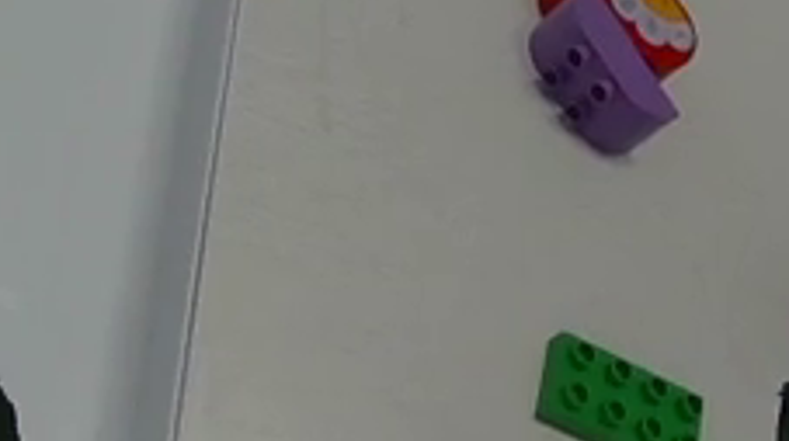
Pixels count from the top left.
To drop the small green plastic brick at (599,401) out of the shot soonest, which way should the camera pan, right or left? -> Left
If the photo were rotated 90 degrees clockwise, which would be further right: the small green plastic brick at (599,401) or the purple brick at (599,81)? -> The purple brick
